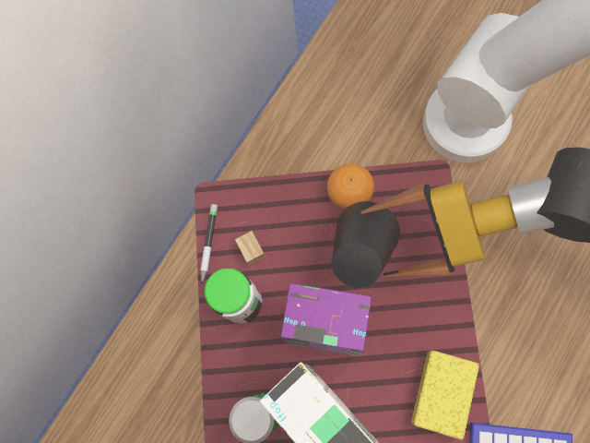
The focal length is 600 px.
Looking through the camera, the surface at (469, 377) is about 0.787 meters away.
Given the jar seen at (233, 295) and the surface at (154, 16), the farther one from the lens is the surface at (154, 16).
The surface at (275, 359) sits 0.846 meters from the camera.
Of the two, the box seen at (325, 319) and the surface at (224, 401), the one nearest the camera is the box seen at (325, 319).
The camera sees the can seen at (252, 420) at a depth of 0.699 meters.
The camera sees the sponge seen at (444, 394) at a depth of 0.784 meters.
